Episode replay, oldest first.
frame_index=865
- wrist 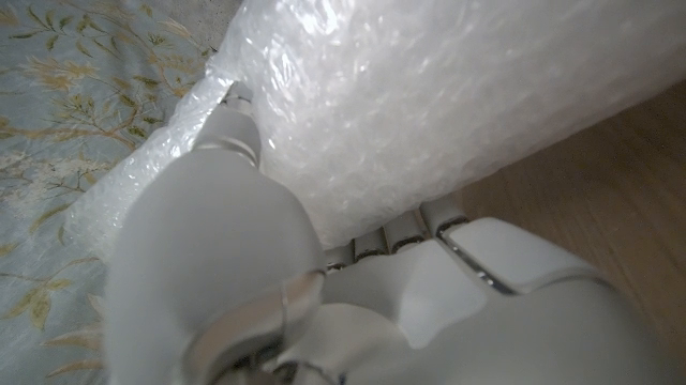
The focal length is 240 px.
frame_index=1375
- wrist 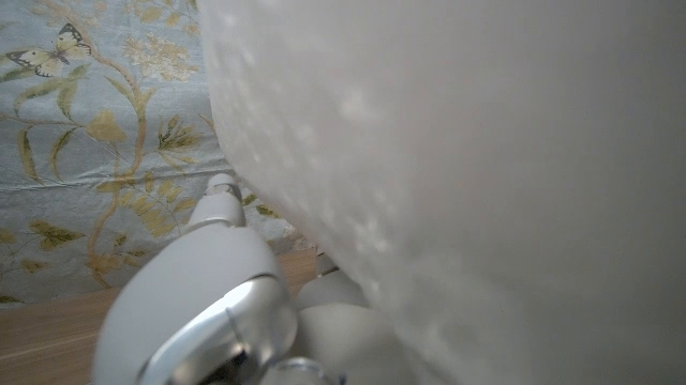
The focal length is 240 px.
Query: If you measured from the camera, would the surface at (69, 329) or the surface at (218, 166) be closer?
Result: the surface at (69, 329)
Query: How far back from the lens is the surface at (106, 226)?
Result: 0.355 m
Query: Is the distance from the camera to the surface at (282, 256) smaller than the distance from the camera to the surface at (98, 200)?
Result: no
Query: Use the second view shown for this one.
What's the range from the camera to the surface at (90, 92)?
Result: 0.332 m
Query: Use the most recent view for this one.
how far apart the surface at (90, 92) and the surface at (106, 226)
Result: 0.175 m
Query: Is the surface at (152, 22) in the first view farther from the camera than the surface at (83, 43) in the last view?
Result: yes
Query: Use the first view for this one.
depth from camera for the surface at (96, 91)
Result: 0.463 m
